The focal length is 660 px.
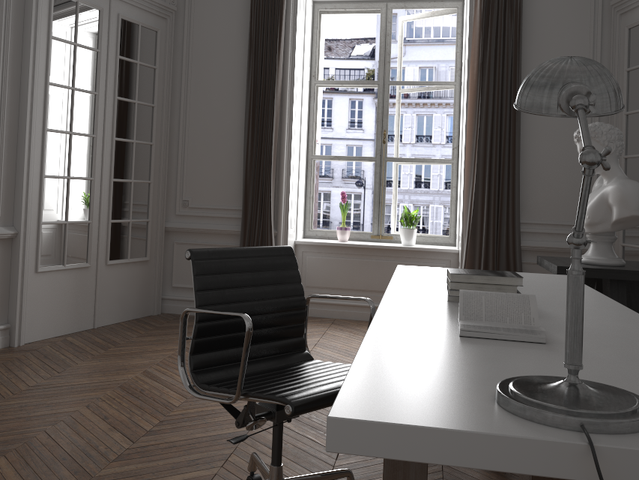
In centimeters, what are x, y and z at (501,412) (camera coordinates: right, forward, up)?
(32, 122, -30)

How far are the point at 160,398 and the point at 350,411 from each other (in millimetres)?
2651

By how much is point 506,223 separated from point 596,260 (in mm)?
1228

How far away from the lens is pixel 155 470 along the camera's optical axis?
8.91 feet

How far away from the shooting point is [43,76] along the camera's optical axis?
14.9 ft

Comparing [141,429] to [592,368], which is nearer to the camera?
[592,368]

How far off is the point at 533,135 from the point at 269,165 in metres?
2.23

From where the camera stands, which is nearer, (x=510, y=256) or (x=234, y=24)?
(x=510, y=256)

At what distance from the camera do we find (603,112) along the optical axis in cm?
134

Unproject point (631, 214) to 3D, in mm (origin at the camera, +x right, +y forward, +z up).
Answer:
(1866, 4019, 154)

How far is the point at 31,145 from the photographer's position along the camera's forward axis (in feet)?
14.8

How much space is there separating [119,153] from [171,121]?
0.76 meters

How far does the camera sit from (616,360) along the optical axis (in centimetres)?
166

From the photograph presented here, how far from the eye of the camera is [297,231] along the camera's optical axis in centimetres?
618

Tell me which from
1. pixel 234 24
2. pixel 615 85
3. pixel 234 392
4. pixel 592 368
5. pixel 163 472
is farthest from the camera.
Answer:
pixel 234 24

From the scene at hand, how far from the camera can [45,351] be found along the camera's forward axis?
448 centimetres

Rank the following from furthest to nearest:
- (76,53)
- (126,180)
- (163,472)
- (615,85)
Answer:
(126,180), (76,53), (163,472), (615,85)

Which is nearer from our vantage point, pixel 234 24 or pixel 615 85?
pixel 615 85

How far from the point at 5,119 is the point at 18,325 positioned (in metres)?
1.40

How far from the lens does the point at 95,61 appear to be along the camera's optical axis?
500 centimetres

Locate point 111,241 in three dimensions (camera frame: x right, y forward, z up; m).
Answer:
(-1.68, 5.35, -0.01)

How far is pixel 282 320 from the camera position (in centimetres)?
245

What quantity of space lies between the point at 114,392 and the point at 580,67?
3088mm
